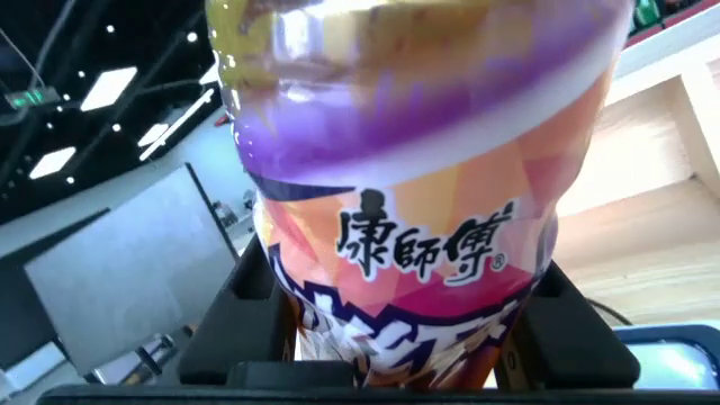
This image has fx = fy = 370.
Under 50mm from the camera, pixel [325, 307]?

No.

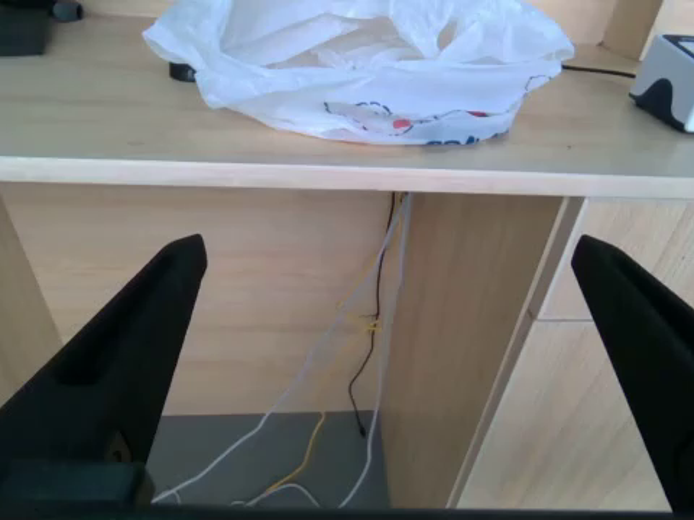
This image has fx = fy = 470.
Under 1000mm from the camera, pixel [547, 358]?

Yes.

